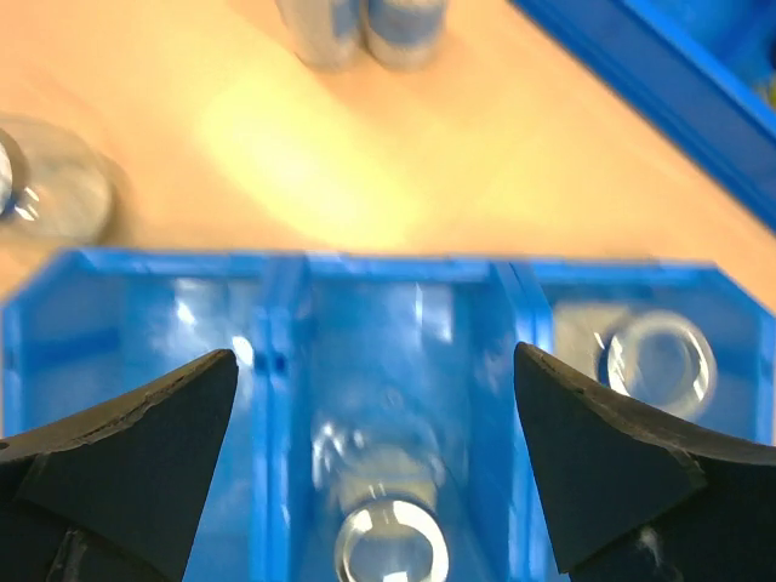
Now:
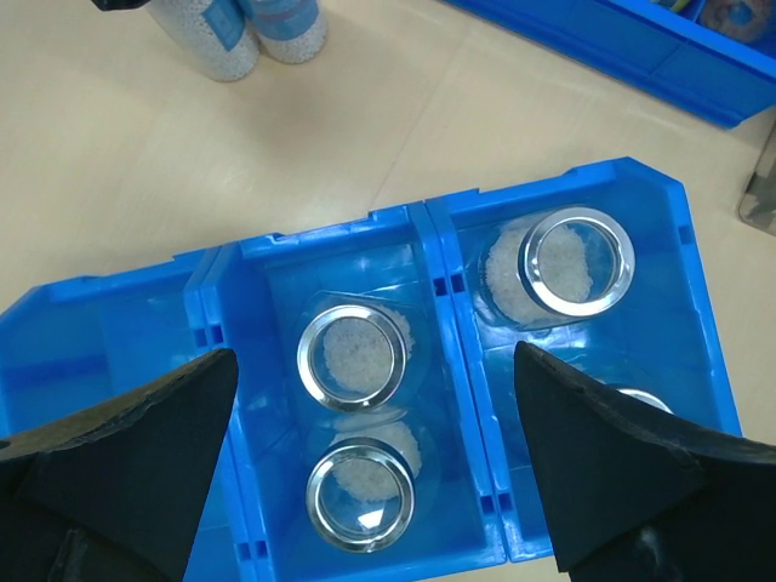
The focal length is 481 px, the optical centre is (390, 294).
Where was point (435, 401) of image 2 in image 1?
[458, 453]
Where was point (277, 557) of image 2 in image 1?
out of view
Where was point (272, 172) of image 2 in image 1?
[344, 179]
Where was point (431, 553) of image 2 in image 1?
out of view
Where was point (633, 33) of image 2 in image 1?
[752, 142]
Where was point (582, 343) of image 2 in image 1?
hidden
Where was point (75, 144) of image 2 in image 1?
[133, 93]
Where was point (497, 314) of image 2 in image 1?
hidden
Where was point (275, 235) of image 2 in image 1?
[346, 257]
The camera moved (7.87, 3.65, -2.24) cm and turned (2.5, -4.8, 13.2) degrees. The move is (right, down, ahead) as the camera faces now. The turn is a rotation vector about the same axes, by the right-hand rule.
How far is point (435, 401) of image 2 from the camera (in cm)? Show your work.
In image 1: (458, 453)
Lens distortion: small
Without the rotation = (458, 453) rotated by (-2.5, 4.8, -13.2) degrees = (539, 454)
Parallax in x = 539 - 435 = 104 px
Pixels from centre = 539 - 390 = 149 px
Depth = (focal length * move right - pixels from centre * move ahead) / parallax = (481 * 7.87 - 149 * (-2.24)) / 104 = (3785.47 - (-333.76)) / 104 = 4119.23 / 104 = 39.6 cm
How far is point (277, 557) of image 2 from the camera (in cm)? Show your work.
In image 1: out of view, so can't triangulate
Estimated depth ~ 29.4 cm
